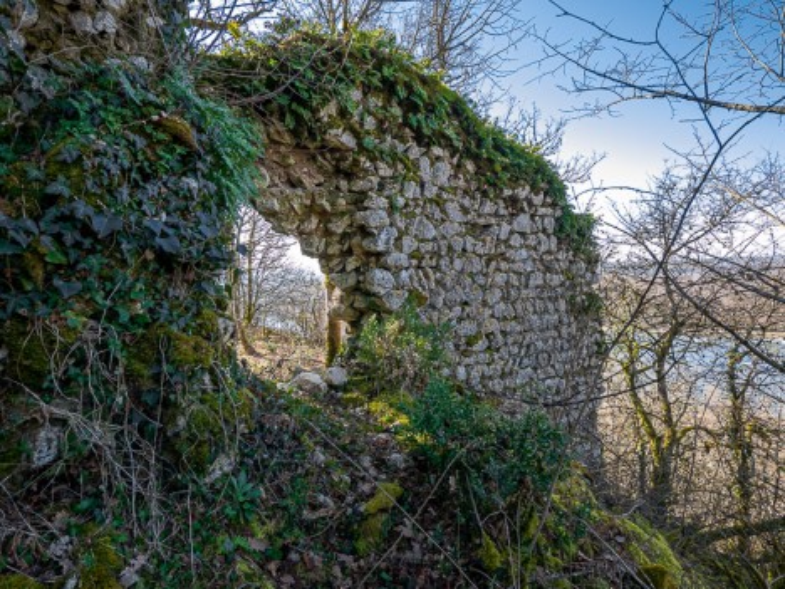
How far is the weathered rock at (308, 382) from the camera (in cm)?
380.3
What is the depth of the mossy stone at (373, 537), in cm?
233.0
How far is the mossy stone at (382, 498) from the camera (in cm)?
245.1
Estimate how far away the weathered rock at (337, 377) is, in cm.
395.5
